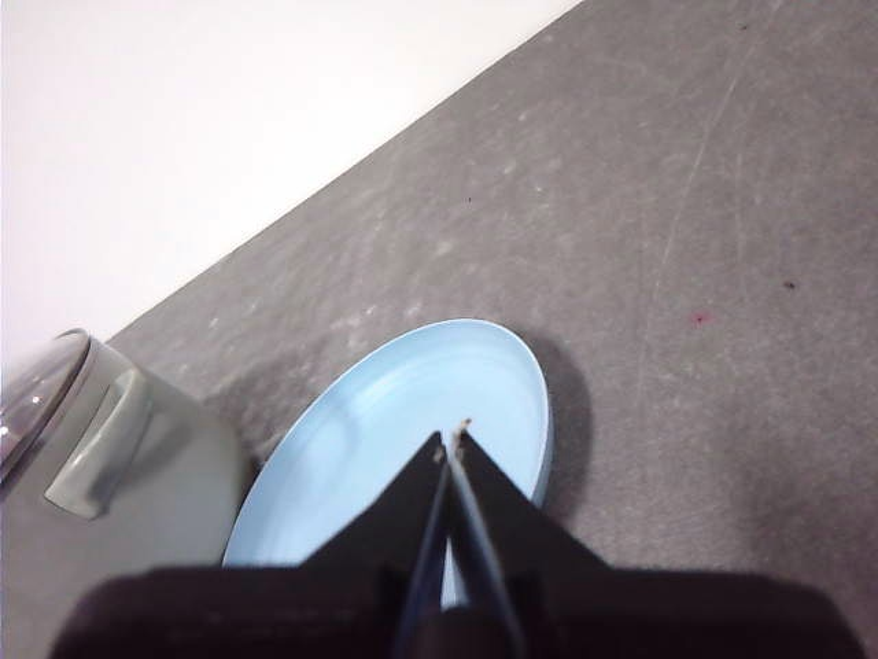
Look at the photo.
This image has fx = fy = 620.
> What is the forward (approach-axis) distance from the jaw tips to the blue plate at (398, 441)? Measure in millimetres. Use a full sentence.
To be level with the blue plate at (398, 441), the gripper must still advance 186 mm.
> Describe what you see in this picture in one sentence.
My dark gripper is over a light blue plate on a scuffed grey surface, with a pale pot with a handle and a glass lid to the left and a white area behind.
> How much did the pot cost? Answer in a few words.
Can't tell from the photo.
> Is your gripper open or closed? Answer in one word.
Closed
